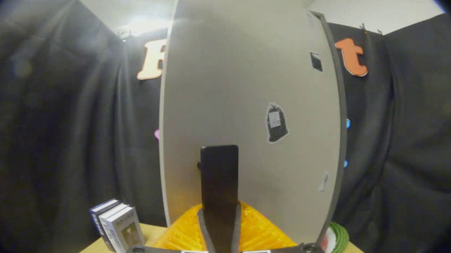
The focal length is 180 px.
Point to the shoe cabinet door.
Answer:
(249, 106)

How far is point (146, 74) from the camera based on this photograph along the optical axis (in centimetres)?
43.3

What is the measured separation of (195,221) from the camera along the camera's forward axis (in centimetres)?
9.8

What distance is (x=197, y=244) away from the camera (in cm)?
7.4

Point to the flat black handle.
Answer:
(219, 183)

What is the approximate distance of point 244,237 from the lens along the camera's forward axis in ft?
0.267

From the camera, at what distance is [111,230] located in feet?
0.496
